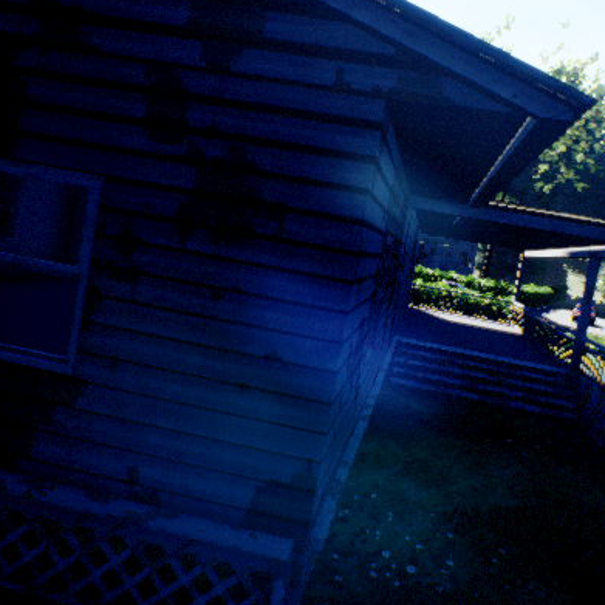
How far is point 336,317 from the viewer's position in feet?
12.3

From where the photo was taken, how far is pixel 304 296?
3.80 metres

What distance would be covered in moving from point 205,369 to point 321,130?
2.03 metres

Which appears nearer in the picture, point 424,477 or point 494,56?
point 494,56

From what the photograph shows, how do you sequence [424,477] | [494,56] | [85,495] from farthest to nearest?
[424,477] > [85,495] > [494,56]

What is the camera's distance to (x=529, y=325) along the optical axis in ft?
59.7

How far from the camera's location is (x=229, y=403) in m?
4.02

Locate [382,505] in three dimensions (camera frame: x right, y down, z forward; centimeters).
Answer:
(110, 266, 668)

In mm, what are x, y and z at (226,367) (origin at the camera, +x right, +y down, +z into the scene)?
(-553, 487, 4006)

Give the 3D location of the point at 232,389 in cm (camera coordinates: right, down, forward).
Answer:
(-50, 65, 401)

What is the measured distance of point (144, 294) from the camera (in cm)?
412

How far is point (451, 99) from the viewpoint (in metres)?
3.39

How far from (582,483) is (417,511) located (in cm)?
356

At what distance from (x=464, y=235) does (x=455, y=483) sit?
42.0 ft

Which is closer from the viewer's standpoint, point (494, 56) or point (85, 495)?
point (494, 56)

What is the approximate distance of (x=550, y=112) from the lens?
9.08 ft

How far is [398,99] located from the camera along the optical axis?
3.49 meters

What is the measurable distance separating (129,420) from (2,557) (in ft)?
5.62

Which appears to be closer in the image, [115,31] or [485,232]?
[115,31]

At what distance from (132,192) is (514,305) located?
21.1m

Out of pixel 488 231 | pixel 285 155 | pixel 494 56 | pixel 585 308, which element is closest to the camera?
pixel 494 56

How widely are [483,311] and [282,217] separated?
2520 centimetres

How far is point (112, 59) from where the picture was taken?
402 centimetres
